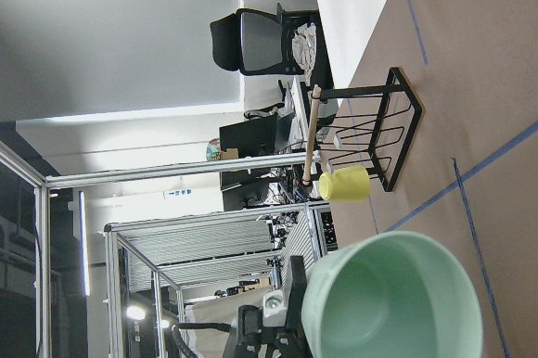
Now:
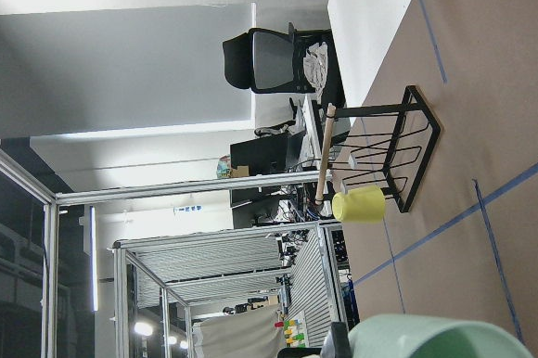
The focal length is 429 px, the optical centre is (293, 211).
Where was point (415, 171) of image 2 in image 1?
[398, 150]
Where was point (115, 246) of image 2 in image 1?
[106, 229]
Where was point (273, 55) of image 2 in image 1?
[261, 36]
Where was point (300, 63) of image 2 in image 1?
[288, 44]
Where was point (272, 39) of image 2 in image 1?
[260, 20]
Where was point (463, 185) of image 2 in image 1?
[443, 163]
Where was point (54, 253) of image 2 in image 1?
[46, 236]
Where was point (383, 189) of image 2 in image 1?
[368, 169]
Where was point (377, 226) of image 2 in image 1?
[363, 206]
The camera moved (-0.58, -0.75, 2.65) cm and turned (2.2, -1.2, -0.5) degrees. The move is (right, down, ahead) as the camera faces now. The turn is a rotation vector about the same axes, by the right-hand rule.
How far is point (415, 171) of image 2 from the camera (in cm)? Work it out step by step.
In image 1: (398, 150)
Lens distortion: small
Without the rotation = (398, 150) rotated by (-2.2, 1.2, 0.5) degrees = (408, 167)
Disparity in x = 408 − 415 = -7 px, too small to triangulate
Estimated depth ≈ 81.7 cm
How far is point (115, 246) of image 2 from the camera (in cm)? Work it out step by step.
In image 1: (106, 229)
Lens distortion: small
Without the rotation = (106, 229) rotated by (-2.2, 1.2, 0.5) degrees = (116, 244)
Disparity in y = 244 − 246 = -2 px, too small to triangulate
Estimated depth ≈ 200.4 cm
